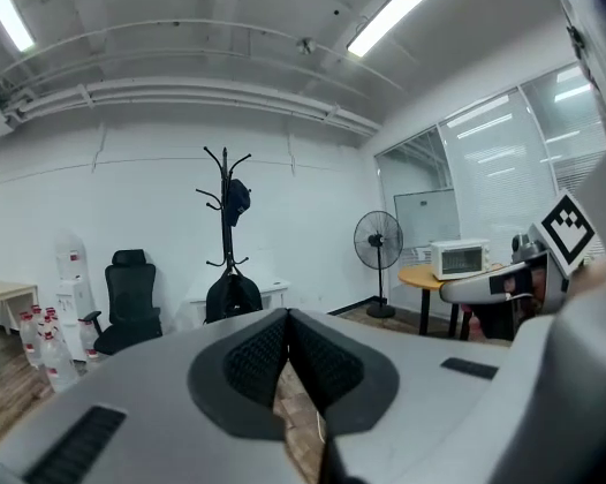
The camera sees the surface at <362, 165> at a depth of 2.75 m.
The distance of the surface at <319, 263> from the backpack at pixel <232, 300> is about 1.55 m.
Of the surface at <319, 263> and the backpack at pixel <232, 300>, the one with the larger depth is the surface at <319, 263>.
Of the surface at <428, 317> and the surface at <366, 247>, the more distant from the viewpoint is the surface at <366, 247>.
